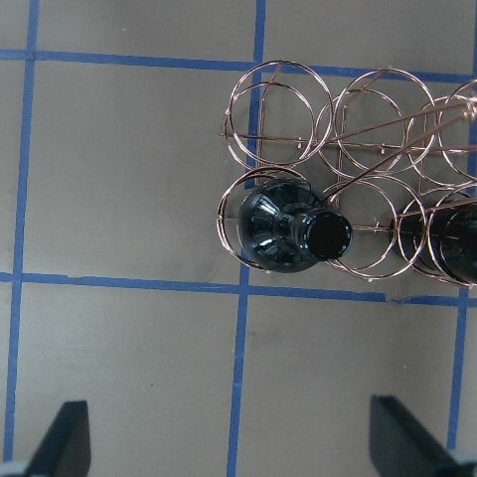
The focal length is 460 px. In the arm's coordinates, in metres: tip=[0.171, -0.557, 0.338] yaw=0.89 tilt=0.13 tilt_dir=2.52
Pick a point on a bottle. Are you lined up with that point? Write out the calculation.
Bottle: at (274, 209)
Spot straight below the gripper: (207, 302)
Gap right in the picture ≈ 0.044 m
Gap up in the picture ≈ 0.084 m
Picture right, in the arm's axes = (cos(yaw), sin(yaw)) = (cos(0.89), sin(0.89)) = (0.629, 0.777)
Picture up, in the arm's axes = (-sin(yaw), cos(yaw)) = (-0.777, 0.629)
Move = gap right · picture right + gap up · picture up = 0.044 · (0.629, 0.777) + 0.084 · (-0.777, 0.629) = (-0.038, 0.087) m
Goal = tip + move = (0.171, -0.557) + (-0.038, 0.087) = (0.133, -0.470) m
Length of the move = √((-0.038)² + 0.087²) = 0.095 m
Lined up (within 0.02 m)? 0.095 ≥ 0.02, so no
